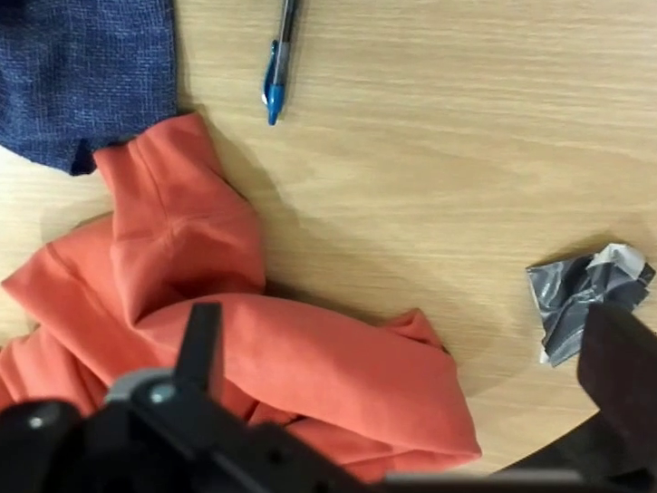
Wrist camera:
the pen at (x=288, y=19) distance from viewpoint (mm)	407
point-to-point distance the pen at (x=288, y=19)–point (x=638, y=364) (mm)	325
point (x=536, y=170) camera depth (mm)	438
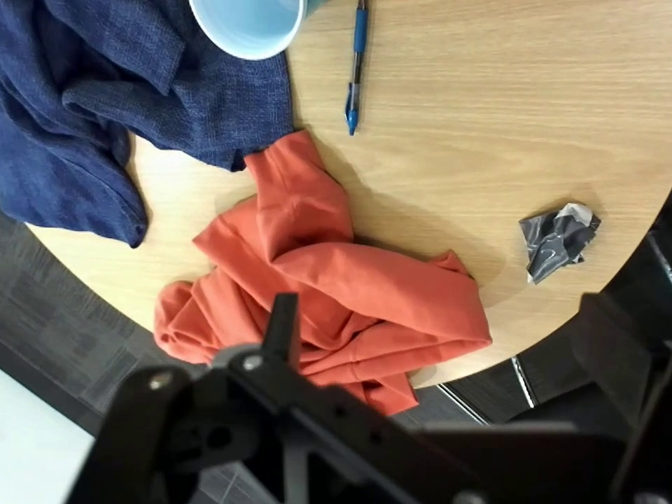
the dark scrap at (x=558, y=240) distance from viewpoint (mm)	515
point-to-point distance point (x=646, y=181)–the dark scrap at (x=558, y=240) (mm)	94
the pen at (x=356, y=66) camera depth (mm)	506
